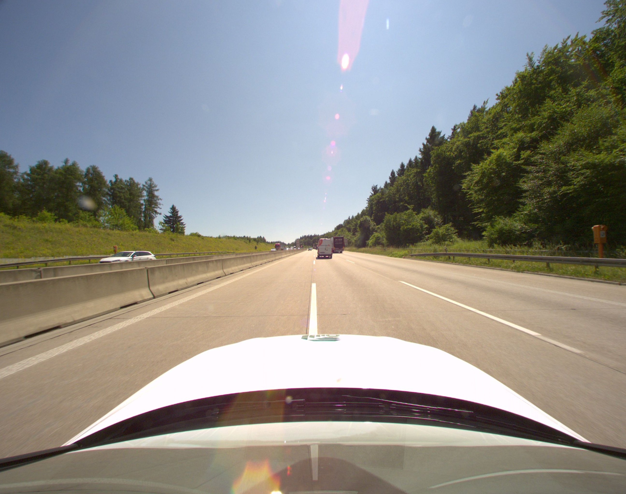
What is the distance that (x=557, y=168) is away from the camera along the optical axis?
14520 millimetres

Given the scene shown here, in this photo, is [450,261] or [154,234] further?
[154,234]

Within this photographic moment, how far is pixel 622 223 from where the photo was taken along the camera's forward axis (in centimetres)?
1185

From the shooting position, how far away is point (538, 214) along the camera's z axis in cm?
1742

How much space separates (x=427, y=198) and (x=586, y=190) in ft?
234

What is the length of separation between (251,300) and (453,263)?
16826 mm

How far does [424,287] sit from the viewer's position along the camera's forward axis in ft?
27.4

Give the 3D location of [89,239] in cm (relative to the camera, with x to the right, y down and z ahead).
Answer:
(-3319, -82, 3416)

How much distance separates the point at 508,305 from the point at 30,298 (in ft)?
33.3

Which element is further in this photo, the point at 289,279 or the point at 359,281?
the point at 289,279

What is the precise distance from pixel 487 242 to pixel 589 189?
9799mm

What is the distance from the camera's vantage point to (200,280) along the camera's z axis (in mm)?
10606

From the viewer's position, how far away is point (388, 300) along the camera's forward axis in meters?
6.41

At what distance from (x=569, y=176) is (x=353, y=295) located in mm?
15620

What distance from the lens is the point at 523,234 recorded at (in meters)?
17.3

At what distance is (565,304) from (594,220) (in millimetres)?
11904

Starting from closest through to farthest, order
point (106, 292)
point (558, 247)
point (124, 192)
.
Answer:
1. point (106, 292)
2. point (558, 247)
3. point (124, 192)

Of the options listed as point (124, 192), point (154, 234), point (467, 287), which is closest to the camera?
point (467, 287)

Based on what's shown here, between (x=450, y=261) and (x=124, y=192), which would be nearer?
(x=450, y=261)

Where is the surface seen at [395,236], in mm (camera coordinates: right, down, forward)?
(14760, -1781, 44481)

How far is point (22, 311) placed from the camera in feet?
14.0

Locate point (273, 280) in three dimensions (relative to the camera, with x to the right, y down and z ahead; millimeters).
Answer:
(-1983, 1600, 10719)

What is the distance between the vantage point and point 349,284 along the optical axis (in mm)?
9460
